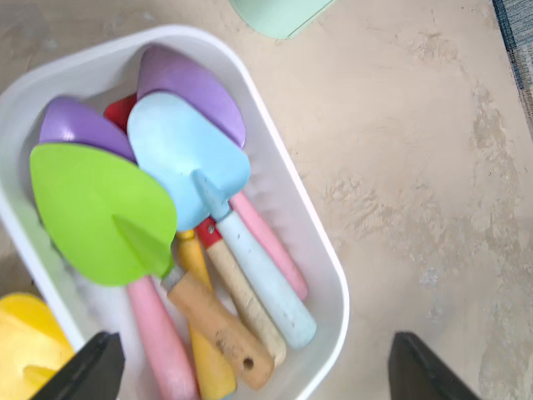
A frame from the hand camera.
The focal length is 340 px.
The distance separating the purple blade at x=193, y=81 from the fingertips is 16.6cm.
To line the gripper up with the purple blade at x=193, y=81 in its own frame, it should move 4.2cm left and 2.7cm up.
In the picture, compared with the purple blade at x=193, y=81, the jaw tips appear lower.
